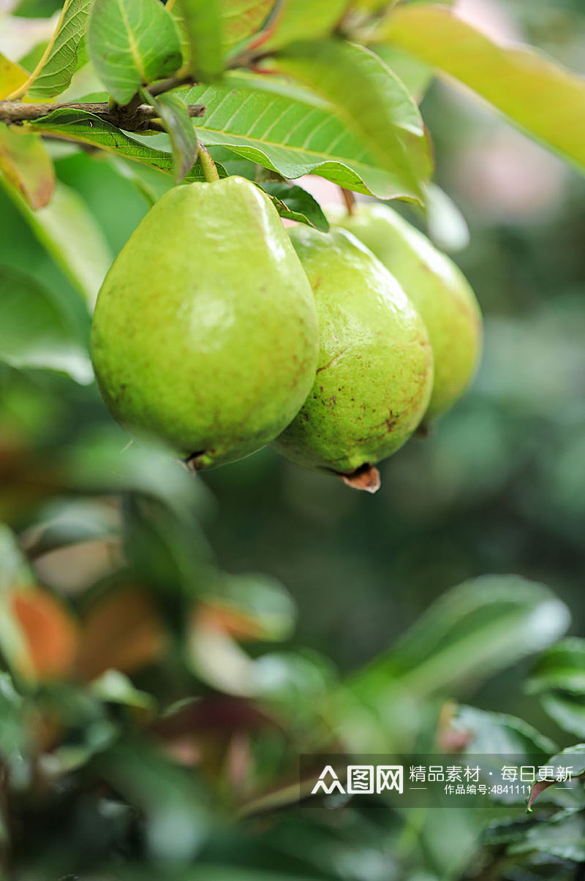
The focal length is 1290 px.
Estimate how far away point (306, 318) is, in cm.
40.0
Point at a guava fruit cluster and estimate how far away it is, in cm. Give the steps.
Location: (281, 332)
Edges: (96, 314), (480, 348)
Size in pixels = sqrt((480 - 96)^2 + (348 - 314)^2) = 386 px
True size: about 12.1 cm
Distance = focal length * true size / size in pixels = 1290 * 12.1 / 386 = 40.4 cm
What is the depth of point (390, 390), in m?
0.435
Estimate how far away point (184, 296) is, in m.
0.387
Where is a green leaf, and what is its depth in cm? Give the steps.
Location: (287, 133)
Edges: (190, 89), (404, 188)
Size in pixels = sqrt((404 - 190)^2 + (188 - 89)^2) = 236 px
True size: about 7.9 cm
Distance = focal length * true size / size in pixels = 1290 * 7.9 / 236 = 43.2 cm
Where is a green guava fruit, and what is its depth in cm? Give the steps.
Location: (207, 325)
Edges: (199, 468), (215, 183)
Size in pixels = sqrt((215 - 199)^2 + (468 - 183)^2) = 285 px
True size: about 8.8 cm
Distance = focal length * true size / size in pixels = 1290 * 8.8 / 285 = 39.8 cm
